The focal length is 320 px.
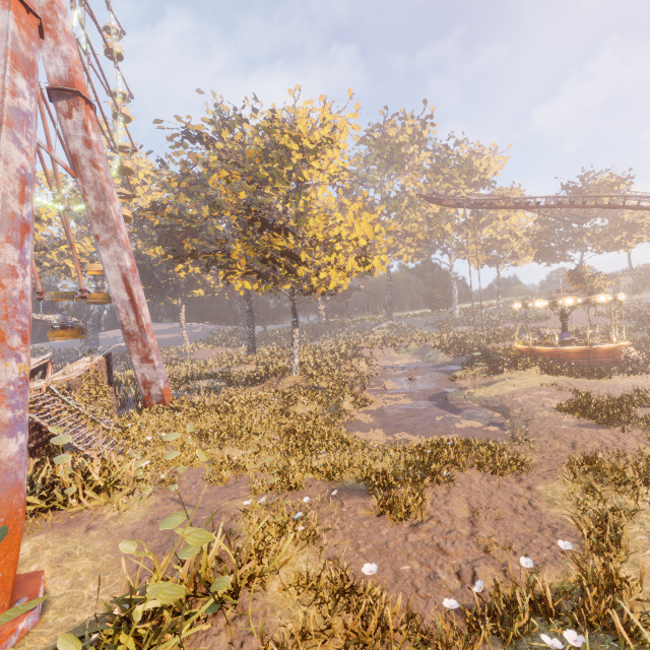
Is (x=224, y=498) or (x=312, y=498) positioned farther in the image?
(x=224, y=498)

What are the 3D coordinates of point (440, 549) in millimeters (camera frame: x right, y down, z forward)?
(2242, 4375, 6320)

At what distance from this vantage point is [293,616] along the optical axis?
5062mm

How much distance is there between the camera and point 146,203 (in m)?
63.2

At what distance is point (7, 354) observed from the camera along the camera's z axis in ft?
22.2

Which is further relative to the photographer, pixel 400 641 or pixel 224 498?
pixel 224 498

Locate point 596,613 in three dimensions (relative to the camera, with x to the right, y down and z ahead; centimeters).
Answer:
(365, 388, 436)

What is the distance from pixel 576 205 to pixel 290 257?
1118 inches

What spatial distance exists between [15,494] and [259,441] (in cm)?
878

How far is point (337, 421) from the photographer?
16.5 metres

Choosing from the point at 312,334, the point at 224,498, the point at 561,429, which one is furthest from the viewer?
the point at 312,334

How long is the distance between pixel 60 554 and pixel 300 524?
5.60m

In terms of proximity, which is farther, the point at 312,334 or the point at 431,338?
the point at 312,334

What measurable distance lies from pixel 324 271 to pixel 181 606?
19311 millimetres

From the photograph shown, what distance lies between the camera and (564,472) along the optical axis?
8.61 meters

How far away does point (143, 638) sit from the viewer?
4715 millimetres

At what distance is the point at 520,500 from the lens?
8008 millimetres

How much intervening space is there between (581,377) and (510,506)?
55.4ft

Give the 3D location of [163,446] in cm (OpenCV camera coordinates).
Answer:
(-681, 511, 1367)

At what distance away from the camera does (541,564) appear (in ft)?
17.8

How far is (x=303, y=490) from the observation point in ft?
30.0

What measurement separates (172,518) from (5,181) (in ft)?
29.2

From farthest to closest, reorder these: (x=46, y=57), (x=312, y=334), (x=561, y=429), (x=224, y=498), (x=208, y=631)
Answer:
1. (x=312, y=334)
2. (x=46, y=57)
3. (x=561, y=429)
4. (x=224, y=498)
5. (x=208, y=631)
